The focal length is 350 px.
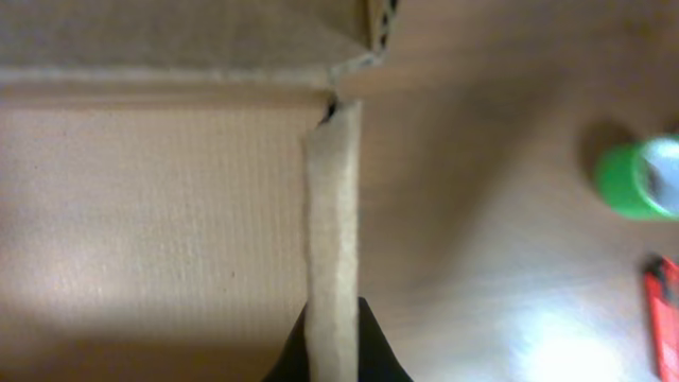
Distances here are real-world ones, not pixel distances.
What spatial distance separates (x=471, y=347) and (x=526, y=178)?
0.686 feet

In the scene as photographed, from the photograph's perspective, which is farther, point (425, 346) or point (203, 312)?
point (425, 346)

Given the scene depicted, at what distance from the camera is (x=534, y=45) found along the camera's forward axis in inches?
16.86

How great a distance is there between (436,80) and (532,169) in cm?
15.8

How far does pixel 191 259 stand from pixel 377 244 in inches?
10.03

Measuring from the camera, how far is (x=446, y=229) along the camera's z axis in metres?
0.399

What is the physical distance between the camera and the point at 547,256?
0.410 meters

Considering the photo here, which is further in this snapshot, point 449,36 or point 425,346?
point 449,36

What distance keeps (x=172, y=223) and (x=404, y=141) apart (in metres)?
0.296

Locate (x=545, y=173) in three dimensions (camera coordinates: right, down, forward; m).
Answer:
(0.251, -0.022, 0.417)

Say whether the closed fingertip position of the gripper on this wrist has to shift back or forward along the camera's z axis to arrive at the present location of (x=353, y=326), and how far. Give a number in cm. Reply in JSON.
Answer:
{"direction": "back", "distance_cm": 2.1}

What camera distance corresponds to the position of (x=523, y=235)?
408 mm

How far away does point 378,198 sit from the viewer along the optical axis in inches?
15.47

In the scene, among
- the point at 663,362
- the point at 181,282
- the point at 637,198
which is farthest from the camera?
the point at 663,362

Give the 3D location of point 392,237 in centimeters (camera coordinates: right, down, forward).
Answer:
(5.8, 5.1, 39.1)

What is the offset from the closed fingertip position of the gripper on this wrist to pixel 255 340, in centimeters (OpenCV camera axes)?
(-4.0, 3.8, 7.1)

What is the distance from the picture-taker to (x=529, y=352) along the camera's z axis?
15.70 inches

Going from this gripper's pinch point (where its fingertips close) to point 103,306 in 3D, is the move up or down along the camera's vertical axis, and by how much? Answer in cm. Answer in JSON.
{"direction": "down", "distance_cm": 2.0}

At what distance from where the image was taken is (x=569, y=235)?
415mm

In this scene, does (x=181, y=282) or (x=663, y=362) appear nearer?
(x=181, y=282)

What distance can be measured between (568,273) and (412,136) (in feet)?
0.822

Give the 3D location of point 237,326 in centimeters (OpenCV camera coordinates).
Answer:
(-5.0, 6.5, 16.5)

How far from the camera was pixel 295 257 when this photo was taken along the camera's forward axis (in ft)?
0.534

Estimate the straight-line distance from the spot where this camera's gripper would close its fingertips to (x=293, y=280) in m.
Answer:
0.073

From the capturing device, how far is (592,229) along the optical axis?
16.47 inches

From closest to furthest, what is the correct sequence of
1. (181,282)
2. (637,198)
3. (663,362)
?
(181,282) → (637,198) → (663,362)

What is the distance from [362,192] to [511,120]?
20.6 cm
